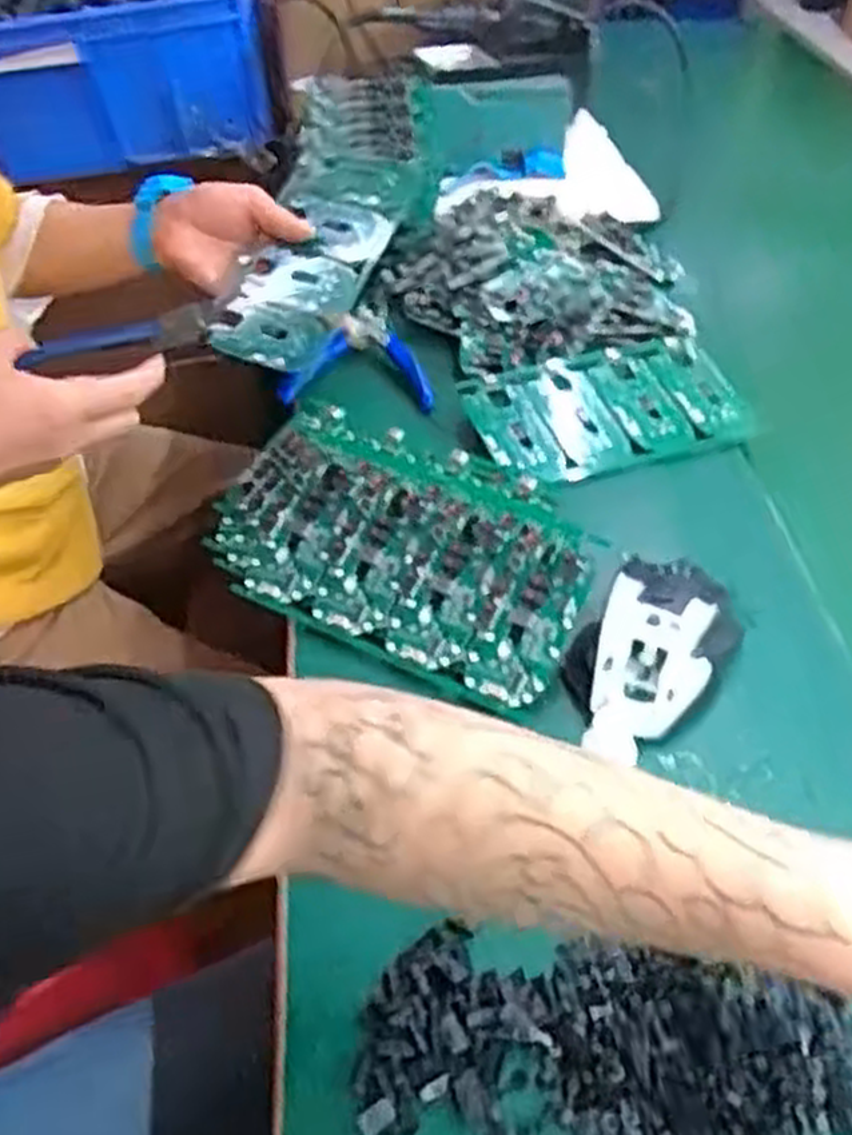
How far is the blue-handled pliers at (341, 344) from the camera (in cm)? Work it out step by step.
Edge pixels: (278, 385), (434, 393)
Physical span parallel to the image plane ≈ 11.8 cm
Span in the image = √((434 − 278)² + (393 − 385)²) = 156 px
Focal length ≈ 1060 px
Distance from the camera = focal length × physical span / span in the image = 1060 × 11.8 / 156 = 80.2 cm
